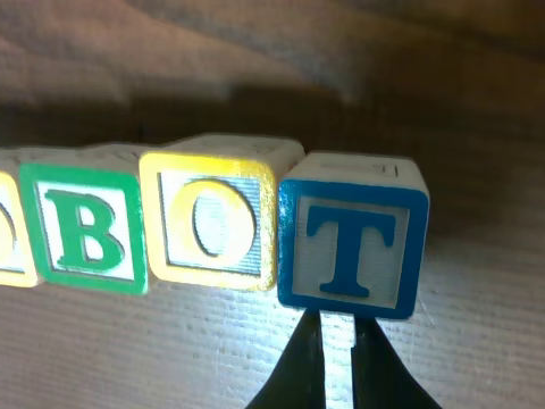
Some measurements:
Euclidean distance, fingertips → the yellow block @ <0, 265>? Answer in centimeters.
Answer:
8.3 centimeters
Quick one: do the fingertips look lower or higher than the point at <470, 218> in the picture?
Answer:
lower
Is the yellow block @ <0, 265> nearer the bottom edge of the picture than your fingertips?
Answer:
no
